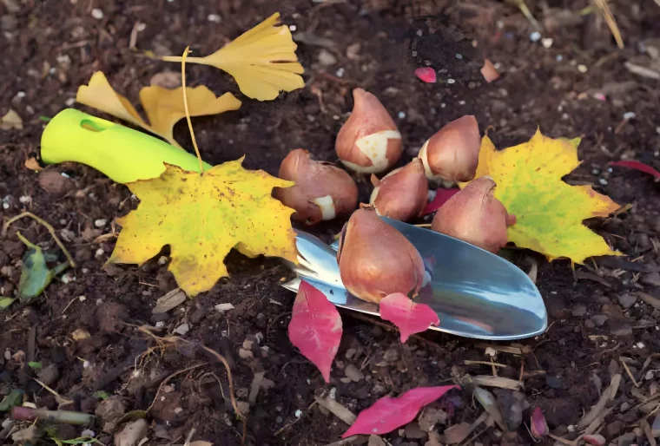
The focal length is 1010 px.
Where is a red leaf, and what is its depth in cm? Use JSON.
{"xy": [395, 410], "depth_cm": 49.5}
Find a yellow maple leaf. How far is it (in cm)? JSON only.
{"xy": [205, 221], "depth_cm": 53.7}
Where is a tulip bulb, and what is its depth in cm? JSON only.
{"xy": [378, 259], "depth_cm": 50.6}
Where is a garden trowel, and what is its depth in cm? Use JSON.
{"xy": [447, 261], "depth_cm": 54.0}
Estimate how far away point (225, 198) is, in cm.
54.0
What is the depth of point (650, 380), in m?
0.513
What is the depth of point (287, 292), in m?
0.541
